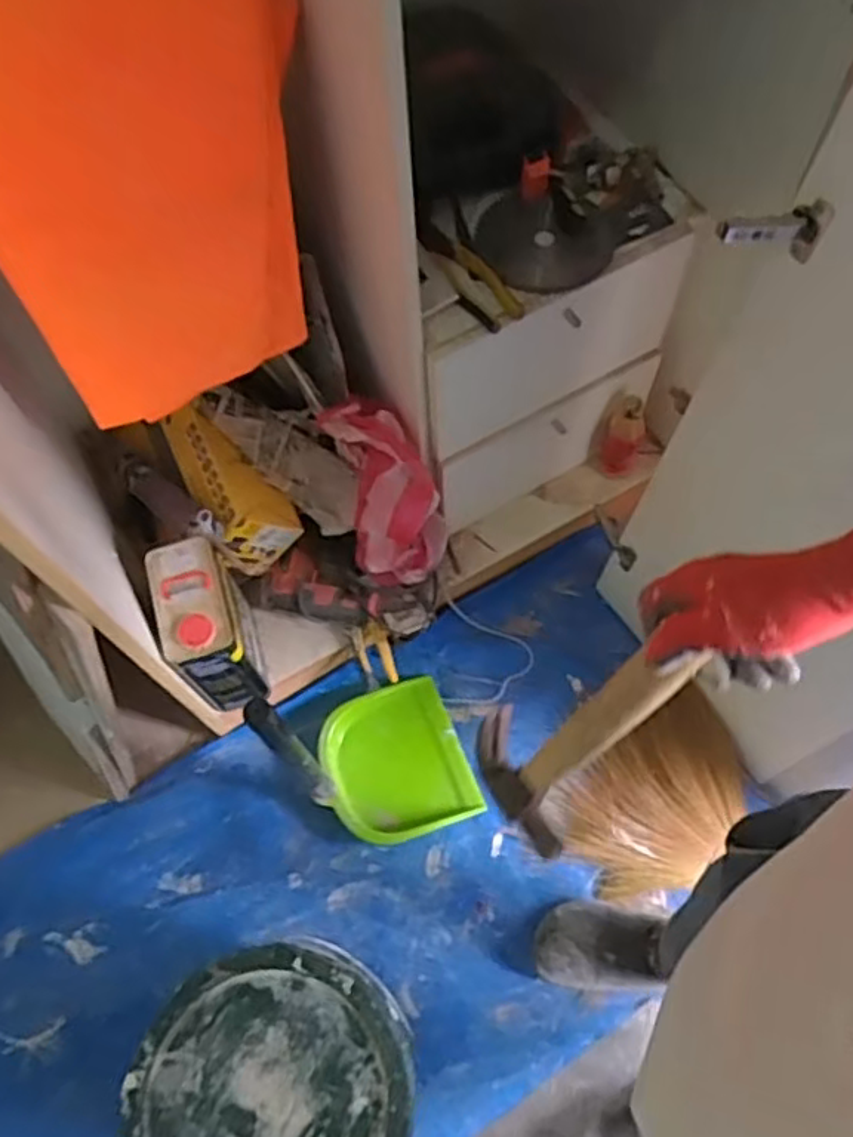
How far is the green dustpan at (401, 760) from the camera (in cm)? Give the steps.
Edges: (365, 692), (421, 837)
Real size: about 23.8 cm
Size in pixels = sqrt((421 - 365)^2 + (837 - 692)^2) = 155 px
Focal length: about 840 px
Depth = focal length * real size / size in pixels = 840 * 23.8 / 155 = 129.0 cm
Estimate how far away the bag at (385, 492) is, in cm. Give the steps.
Edges: (356, 399), (410, 584)
Real size: about 26.9 cm
Size in pixels = sqrt((410 - 356)^2 + (584 - 399)^2) = 193 px
Depth = focal length * real size / size in pixels = 840 * 26.9 / 193 = 117.1 cm
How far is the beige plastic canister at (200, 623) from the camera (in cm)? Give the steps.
Edges: (171, 542), (230, 711)
Real size: about 24.8 cm
Size in pixels = sqrt((230 - 171)^2 + (711 - 542)^2) = 179 px
Depth = focal length * real size / size in pixels = 840 * 24.8 / 179 = 116.4 cm
